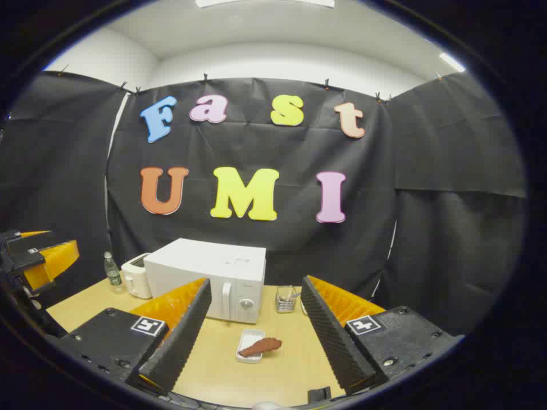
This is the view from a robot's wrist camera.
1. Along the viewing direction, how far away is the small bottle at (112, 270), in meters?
0.45 m
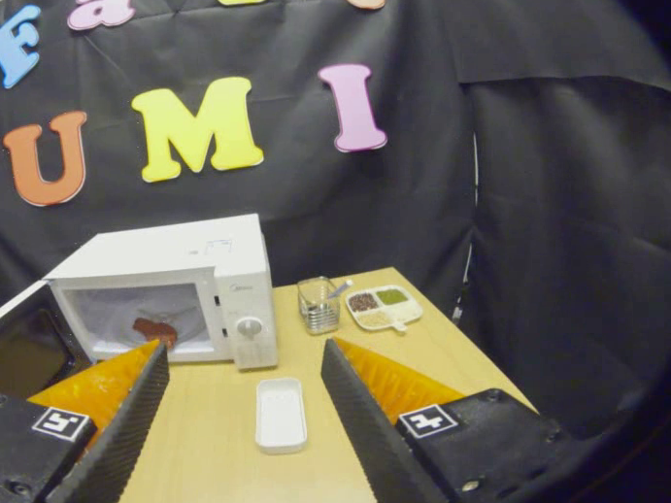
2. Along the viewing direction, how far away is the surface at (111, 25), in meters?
0.50 m
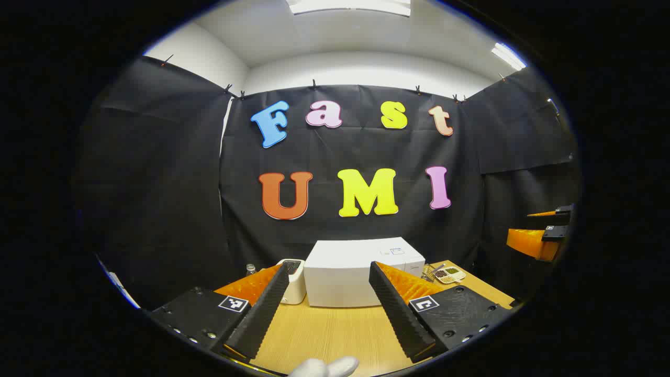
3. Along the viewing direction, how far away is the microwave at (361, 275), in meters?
0.44 m
